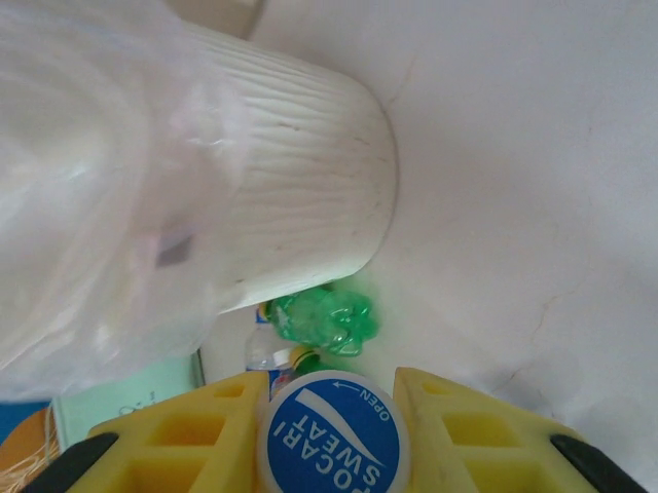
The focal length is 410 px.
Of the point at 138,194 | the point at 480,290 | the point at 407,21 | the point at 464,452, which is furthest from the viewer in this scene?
the point at 407,21

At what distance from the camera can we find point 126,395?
26.39 inches

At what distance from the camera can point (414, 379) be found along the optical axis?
86 mm

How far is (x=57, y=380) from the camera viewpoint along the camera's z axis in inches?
9.17

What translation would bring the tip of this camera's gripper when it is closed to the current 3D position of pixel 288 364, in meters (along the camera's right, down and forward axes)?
(-0.045, 0.101, 0.367)

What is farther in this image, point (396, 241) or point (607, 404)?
point (396, 241)

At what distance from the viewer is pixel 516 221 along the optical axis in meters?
0.285

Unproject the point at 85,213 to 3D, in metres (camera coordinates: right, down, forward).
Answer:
(-0.108, -0.015, 0.180)

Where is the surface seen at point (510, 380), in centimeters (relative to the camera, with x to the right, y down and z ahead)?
(13.6, 9.9, 29.8)

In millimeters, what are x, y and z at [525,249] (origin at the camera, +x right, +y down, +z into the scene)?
(139, 2, 281)

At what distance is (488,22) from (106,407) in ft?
2.405

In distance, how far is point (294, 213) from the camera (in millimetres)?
285

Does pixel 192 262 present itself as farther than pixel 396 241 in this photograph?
No

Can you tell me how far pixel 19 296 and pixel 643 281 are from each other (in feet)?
1.079

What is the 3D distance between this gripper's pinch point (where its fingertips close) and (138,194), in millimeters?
144

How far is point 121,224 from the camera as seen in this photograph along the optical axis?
19.2cm

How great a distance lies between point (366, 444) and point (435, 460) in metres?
0.013

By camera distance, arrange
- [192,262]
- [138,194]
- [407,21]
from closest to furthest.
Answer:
[138,194], [192,262], [407,21]

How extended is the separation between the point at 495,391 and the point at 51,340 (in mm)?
294

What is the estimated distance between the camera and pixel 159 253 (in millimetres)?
213

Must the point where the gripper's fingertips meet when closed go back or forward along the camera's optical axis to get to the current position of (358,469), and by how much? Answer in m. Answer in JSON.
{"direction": "back", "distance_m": 0.024}

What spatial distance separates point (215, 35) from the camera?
262 millimetres

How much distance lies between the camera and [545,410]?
0.280 metres

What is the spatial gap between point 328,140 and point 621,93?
7.20 inches

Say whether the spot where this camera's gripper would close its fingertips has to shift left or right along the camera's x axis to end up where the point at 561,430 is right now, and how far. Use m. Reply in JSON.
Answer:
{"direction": "right", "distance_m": 0.038}

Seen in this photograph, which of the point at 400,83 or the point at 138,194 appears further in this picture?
the point at 400,83

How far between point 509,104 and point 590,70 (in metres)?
0.051
